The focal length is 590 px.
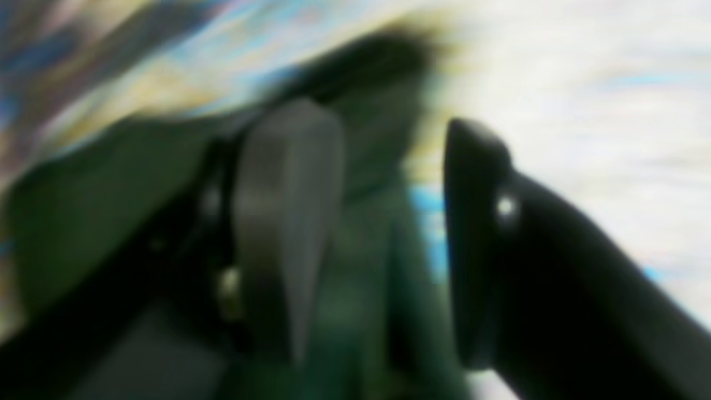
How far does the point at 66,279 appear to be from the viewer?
21.3 cm

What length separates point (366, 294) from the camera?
204 millimetres

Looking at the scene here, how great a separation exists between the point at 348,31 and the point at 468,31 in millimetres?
48

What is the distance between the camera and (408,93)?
0.764 ft

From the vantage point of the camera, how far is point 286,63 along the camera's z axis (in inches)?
9.37

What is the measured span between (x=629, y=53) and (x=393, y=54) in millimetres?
93

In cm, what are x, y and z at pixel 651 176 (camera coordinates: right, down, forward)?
(11.3, -0.9, 22.2)

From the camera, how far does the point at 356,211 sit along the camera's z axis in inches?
8.22

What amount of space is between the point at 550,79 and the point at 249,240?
6.94 inches

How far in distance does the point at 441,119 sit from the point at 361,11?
0.056 meters

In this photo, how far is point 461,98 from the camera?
231mm

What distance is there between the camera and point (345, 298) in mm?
204

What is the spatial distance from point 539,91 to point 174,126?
14.1 cm

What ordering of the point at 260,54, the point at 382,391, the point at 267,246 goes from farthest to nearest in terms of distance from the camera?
the point at 260,54
the point at 382,391
the point at 267,246

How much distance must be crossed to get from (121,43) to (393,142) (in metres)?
0.121

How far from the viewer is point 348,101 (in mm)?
234

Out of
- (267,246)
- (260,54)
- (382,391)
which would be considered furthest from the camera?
(260,54)

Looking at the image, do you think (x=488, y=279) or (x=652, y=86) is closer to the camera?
(x=488, y=279)

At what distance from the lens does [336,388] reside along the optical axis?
0.651 feet

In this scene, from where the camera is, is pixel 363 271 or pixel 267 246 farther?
pixel 363 271

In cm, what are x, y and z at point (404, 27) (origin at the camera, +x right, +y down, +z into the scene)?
(2.0, -7.0, 23.6)

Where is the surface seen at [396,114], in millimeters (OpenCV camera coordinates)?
(16, -34, 232)

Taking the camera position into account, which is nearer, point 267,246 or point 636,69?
point 267,246
